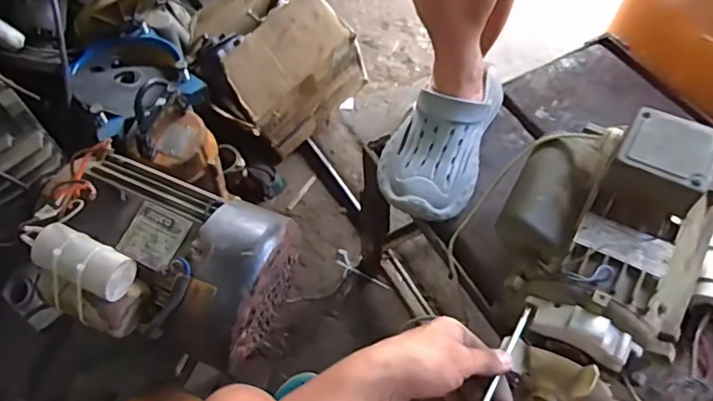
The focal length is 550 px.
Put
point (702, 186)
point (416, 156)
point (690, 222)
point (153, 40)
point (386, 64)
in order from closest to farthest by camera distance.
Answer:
point (702, 186) → point (690, 222) → point (416, 156) → point (153, 40) → point (386, 64)

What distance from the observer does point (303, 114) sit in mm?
1189

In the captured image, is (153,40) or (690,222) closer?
(690,222)

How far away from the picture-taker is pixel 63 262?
0.533 metres

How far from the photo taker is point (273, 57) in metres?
1.090

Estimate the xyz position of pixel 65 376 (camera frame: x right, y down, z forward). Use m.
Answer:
(-0.389, 0.236, 0.700)

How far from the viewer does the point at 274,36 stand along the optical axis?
1.080 m

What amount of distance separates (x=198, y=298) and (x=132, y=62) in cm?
65.9

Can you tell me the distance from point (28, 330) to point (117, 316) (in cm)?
38.7

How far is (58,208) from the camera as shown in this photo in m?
0.581

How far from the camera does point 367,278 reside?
111.0cm

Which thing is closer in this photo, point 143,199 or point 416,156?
point 143,199

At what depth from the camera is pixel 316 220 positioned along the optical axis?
1.180 meters

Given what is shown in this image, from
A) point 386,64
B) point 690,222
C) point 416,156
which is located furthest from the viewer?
point 386,64

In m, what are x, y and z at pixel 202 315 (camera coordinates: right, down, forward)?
(-0.163, 0.121, 0.567)

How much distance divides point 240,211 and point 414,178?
0.771ft

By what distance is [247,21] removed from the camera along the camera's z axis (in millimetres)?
1238

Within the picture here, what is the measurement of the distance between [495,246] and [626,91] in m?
0.361

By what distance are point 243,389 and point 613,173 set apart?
409mm

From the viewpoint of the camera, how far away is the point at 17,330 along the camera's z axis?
2.596 ft

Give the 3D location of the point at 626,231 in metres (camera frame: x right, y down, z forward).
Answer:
(0.252, 0.030, 0.542)

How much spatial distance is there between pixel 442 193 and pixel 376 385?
332 millimetres

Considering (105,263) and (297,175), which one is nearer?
(105,263)
